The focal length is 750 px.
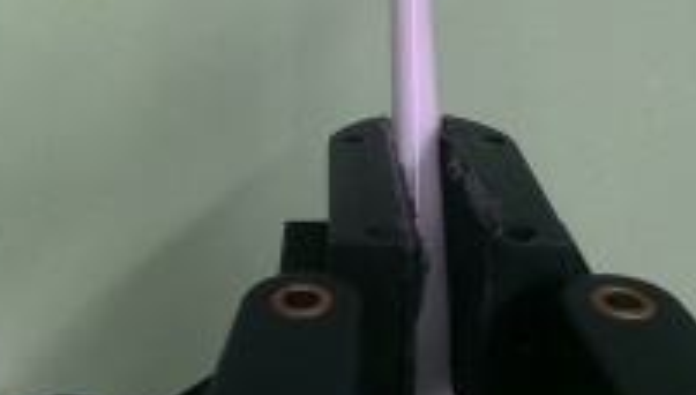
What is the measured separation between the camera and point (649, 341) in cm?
6.5

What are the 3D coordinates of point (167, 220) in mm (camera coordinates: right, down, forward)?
(-34, 4, 143)

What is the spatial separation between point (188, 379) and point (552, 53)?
0.342 ft

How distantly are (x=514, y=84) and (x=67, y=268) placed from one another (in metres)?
0.099

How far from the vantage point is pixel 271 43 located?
0.527ft

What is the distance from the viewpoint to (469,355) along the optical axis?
0.266 ft

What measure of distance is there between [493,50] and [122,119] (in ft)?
0.268

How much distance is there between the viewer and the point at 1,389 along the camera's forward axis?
12.8 centimetres

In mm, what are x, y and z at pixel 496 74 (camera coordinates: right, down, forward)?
(33, -27, 165)

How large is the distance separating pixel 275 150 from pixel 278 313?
0.085 meters

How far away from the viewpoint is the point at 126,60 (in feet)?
0.506

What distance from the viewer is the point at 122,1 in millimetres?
160

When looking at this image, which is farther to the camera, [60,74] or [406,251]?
[60,74]

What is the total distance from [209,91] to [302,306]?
0.304ft

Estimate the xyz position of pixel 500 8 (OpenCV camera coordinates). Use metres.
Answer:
(0.036, -0.044, 0.172)

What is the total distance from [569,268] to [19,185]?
4.24 inches

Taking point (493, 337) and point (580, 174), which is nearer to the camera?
point (493, 337)

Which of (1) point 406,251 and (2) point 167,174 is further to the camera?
(2) point 167,174

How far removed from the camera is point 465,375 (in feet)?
0.269

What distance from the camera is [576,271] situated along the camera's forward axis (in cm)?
7.5

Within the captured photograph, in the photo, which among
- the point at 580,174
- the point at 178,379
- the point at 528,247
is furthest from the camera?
the point at 580,174

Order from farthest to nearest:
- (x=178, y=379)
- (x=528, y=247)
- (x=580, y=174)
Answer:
(x=580, y=174), (x=178, y=379), (x=528, y=247)

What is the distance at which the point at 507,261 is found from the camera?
7.4 centimetres
